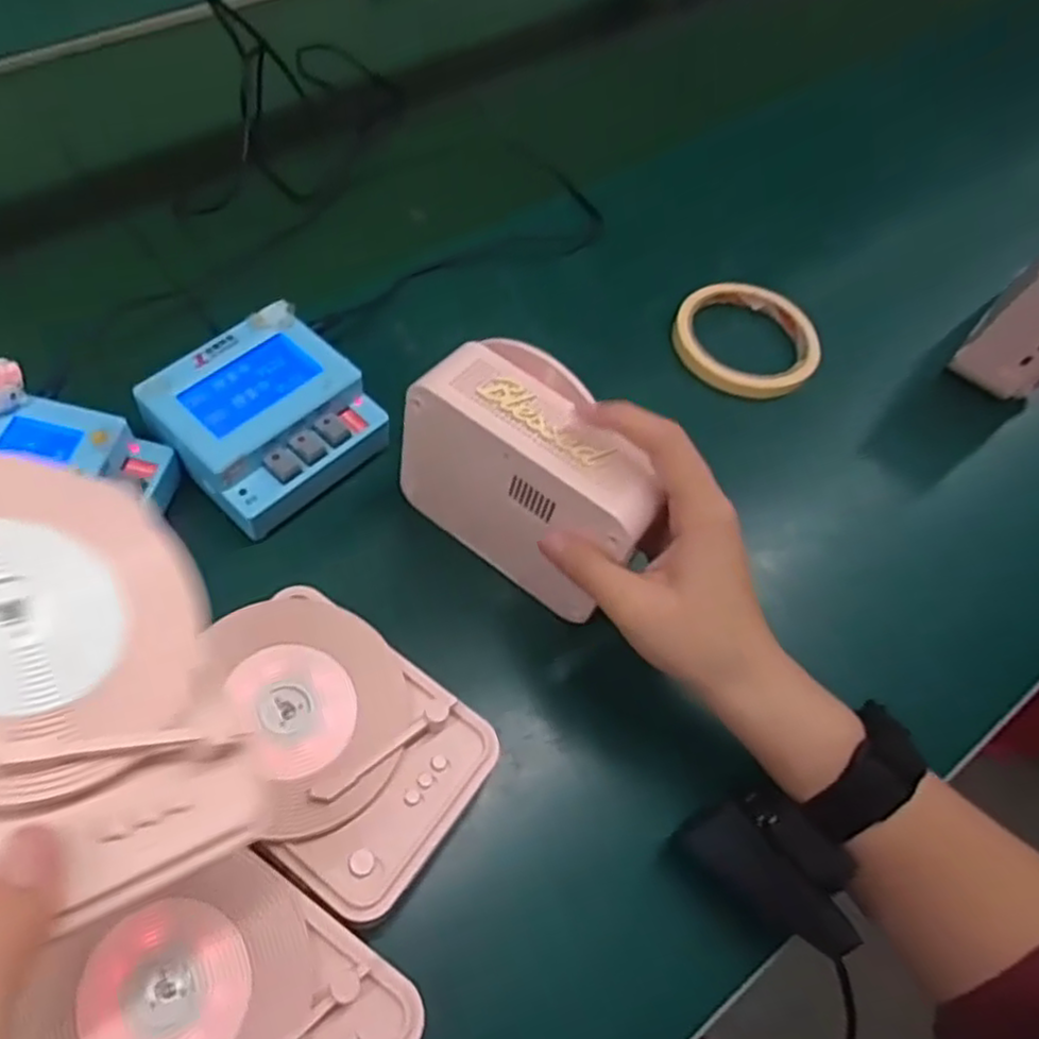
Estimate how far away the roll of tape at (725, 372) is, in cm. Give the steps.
Edges: (671, 341), (820, 341)
Real size ≈ 9.9 cm
Size in the image = 820 - 671 = 149 px
Focal length ≈ 740 px
Depth = focal length × real size / size in the image = 740 × 9.9 / 149 = 49.2 cm
